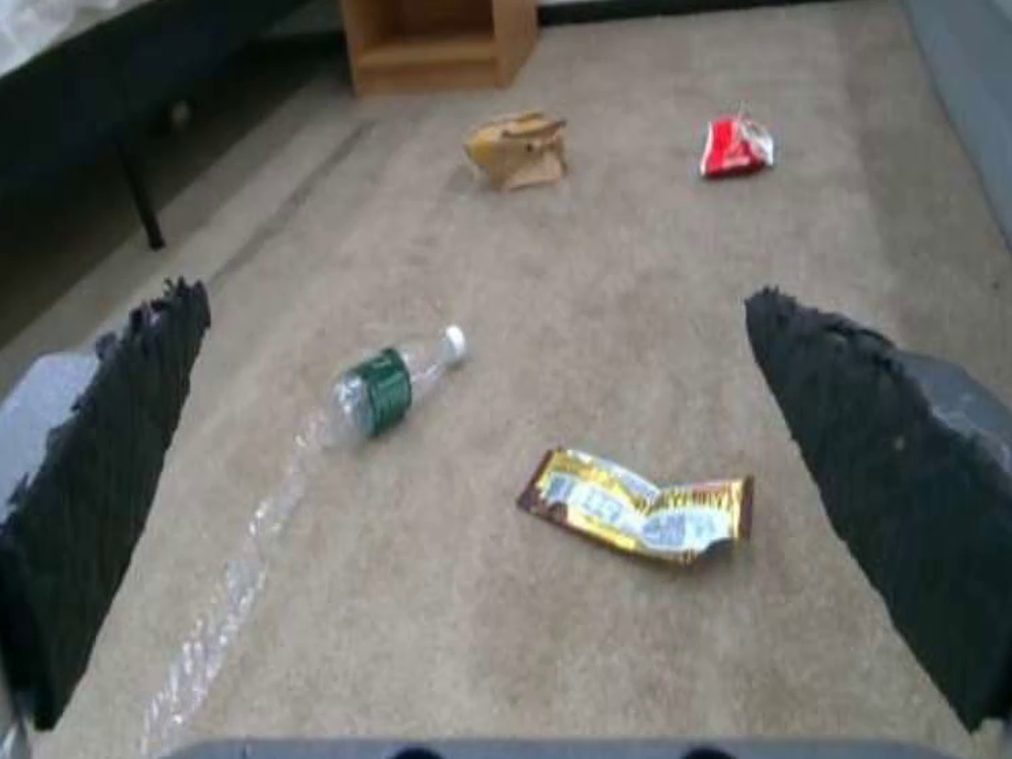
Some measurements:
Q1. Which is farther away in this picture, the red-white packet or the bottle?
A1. It would be the red-white packet.

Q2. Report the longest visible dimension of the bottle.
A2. Looks like 19.8 centimeters.

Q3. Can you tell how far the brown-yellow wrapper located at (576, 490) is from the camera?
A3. 64.4 centimeters from the camera.

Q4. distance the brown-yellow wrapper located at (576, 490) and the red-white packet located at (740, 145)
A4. Roughly 65.8 centimeters.

